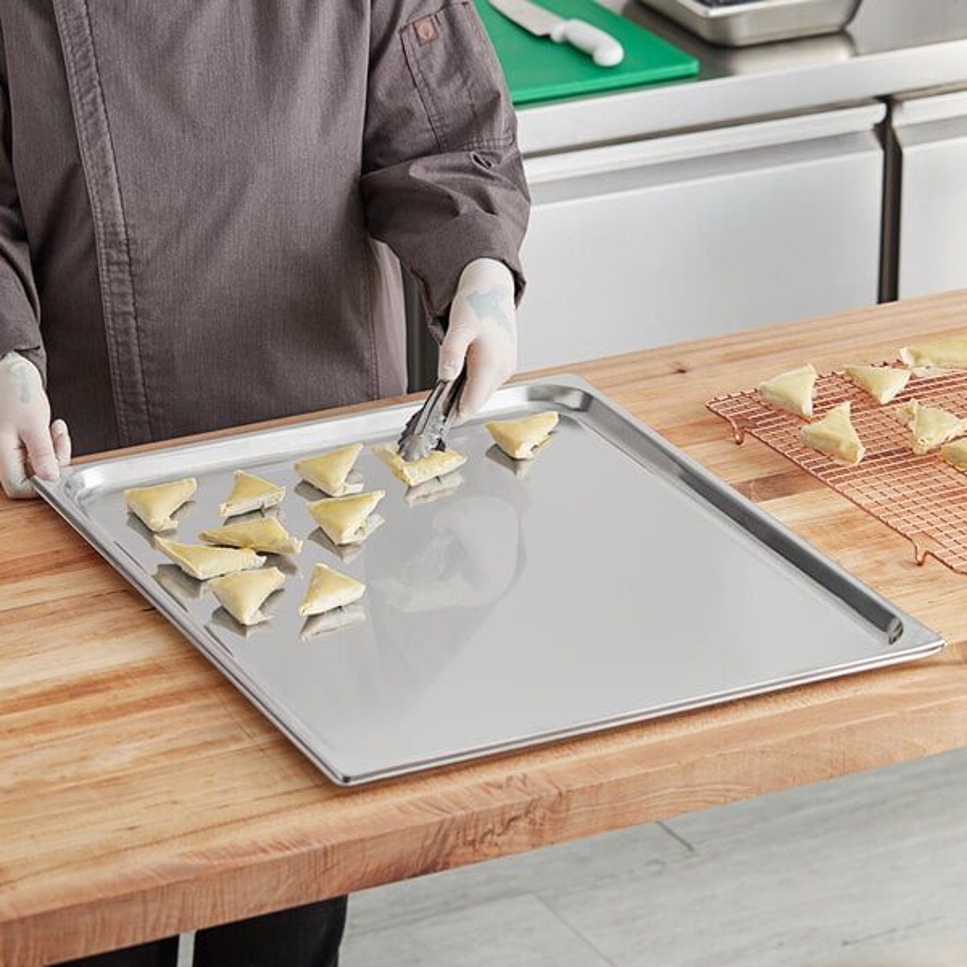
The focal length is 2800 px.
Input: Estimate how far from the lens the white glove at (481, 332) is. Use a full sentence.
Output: The white glove at (481, 332) is at a depth of 2.75m.
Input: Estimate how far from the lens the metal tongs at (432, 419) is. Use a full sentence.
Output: The metal tongs at (432, 419) is at a depth of 2.73m.
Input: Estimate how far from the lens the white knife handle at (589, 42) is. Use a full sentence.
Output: The white knife handle at (589, 42) is at a depth of 3.93m.
